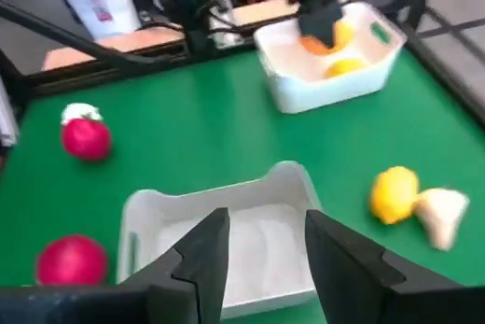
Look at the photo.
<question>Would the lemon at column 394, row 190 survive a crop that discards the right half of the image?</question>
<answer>No</answer>
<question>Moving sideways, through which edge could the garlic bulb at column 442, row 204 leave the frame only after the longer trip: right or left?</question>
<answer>Left</answer>
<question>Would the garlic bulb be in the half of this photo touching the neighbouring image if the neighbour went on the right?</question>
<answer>Yes</answer>
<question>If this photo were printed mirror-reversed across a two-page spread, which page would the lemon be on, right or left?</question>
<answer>Left</answer>
